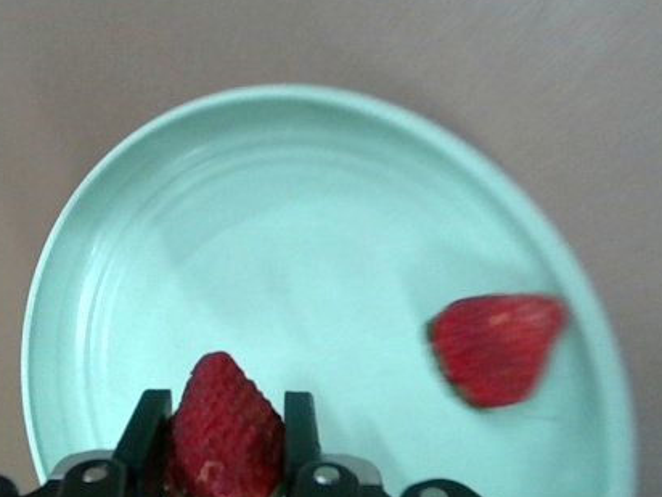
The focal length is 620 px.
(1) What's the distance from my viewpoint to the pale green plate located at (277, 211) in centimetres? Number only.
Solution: 20.9
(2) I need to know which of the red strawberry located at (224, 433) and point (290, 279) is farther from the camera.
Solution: point (290, 279)
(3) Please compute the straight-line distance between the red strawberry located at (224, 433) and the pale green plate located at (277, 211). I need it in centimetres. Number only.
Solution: 9.1
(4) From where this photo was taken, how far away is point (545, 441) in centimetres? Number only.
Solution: 18.7
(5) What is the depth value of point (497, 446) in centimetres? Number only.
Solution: 19.4
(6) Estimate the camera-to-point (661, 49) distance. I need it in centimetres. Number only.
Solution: 17.6
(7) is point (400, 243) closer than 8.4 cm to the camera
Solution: No.
